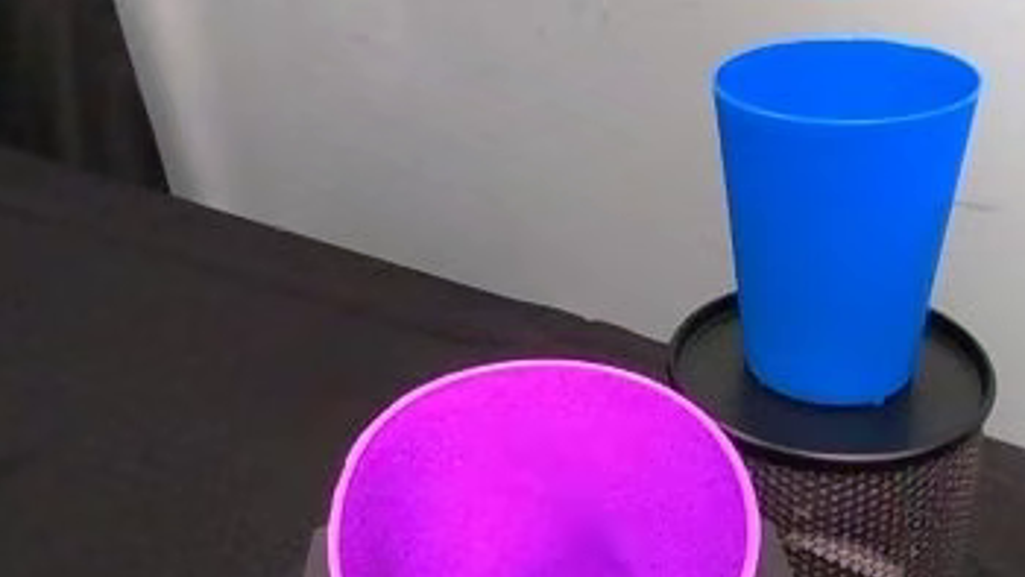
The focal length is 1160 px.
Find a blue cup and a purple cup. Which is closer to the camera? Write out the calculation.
Blue cup: pixel (844, 133), depth ≈ 25.7 cm
Purple cup: pixel (543, 543), depth ≈ 16.5 cm
Comparison: 16.5 < 25.7
Closer to the camera: purple cup
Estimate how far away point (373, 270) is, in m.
0.582
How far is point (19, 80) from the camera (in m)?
0.914
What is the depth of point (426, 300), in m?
0.553
